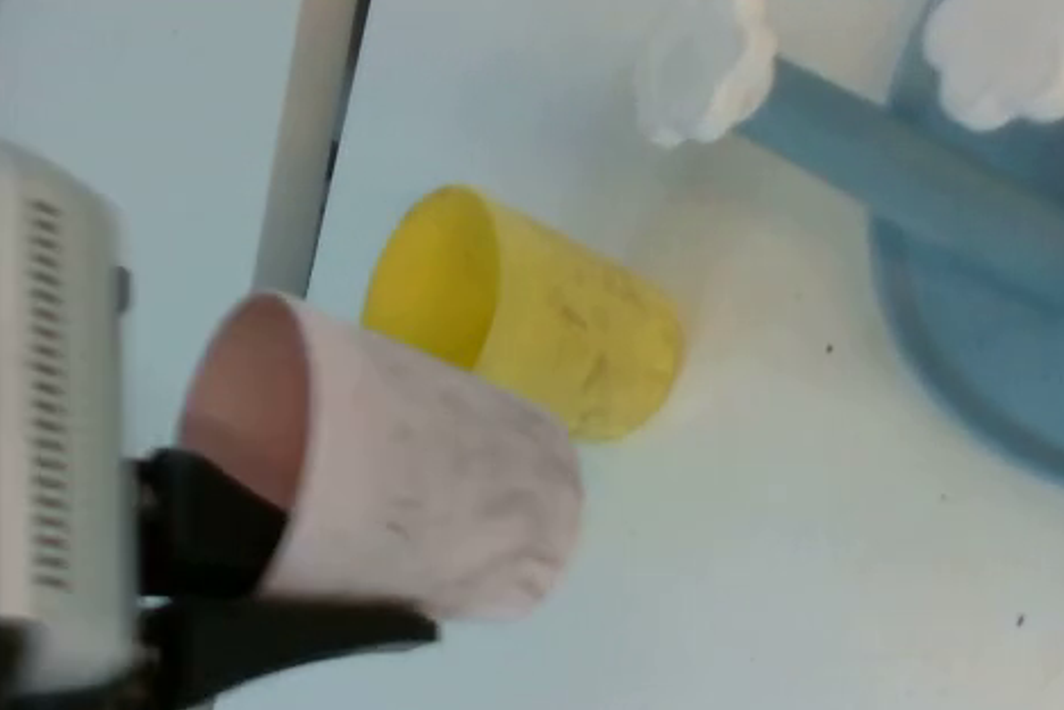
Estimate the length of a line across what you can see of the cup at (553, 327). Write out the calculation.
Actual span ≈ 10.4 cm
Edges: (389, 240), (669, 388)
Span in pixels = √((669 − 389)² + (388 − 240)²) = 317 px
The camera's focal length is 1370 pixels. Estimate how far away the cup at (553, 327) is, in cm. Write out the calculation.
Depth = focal length × actual span / span in pixels = 1370 × 10.4 / 317 = 44.9 cm
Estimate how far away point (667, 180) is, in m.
0.47
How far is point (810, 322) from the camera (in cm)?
41.2
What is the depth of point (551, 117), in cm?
52.4
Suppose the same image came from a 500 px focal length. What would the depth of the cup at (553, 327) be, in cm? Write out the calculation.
Depth = focal length × actual span / span in pixels = 500 × 10.4 / 317 = 16.4 cm
